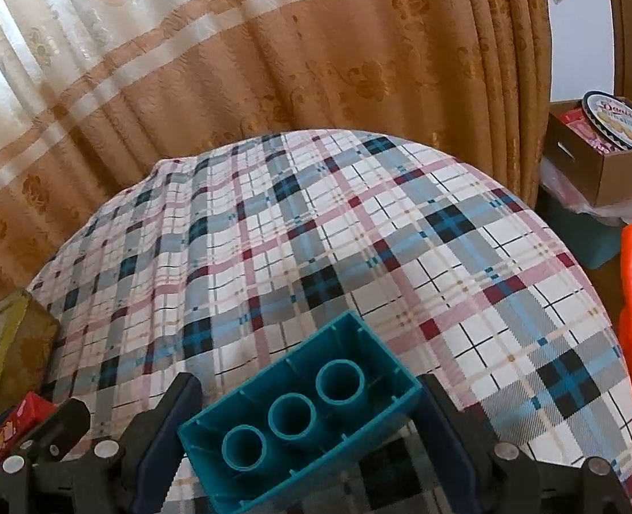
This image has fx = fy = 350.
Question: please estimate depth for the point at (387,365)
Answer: The camera is 8.7 centimeters from the point at (387,365).

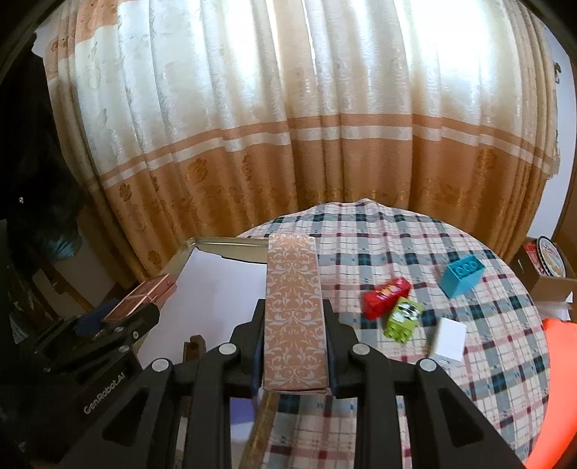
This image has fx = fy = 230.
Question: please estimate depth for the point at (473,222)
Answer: The camera is 62.3 centimeters from the point at (473,222).

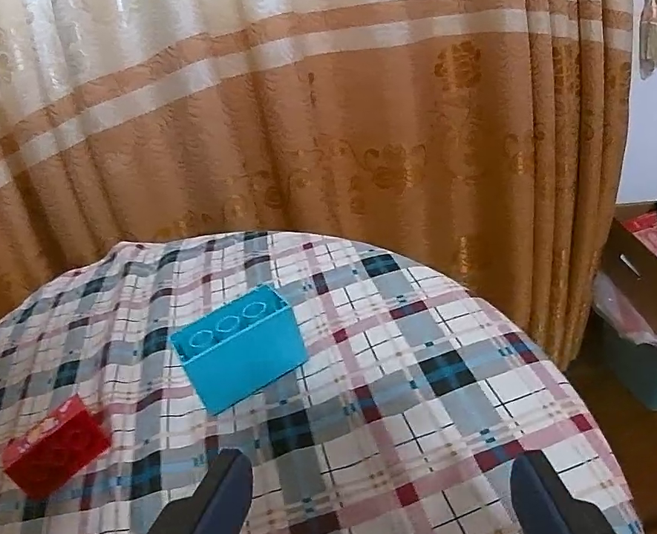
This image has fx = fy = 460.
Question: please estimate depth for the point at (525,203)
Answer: The camera is 64.4 centimeters from the point at (525,203).

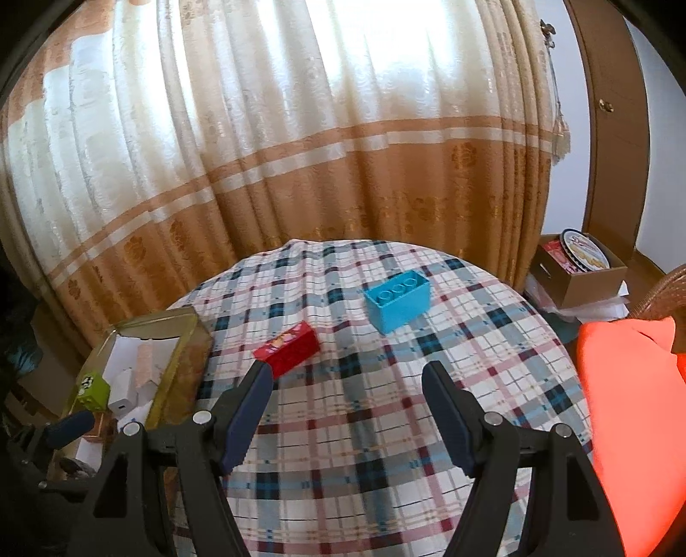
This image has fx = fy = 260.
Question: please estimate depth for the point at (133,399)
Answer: The camera is 21.3 centimeters from the point at (133,399).

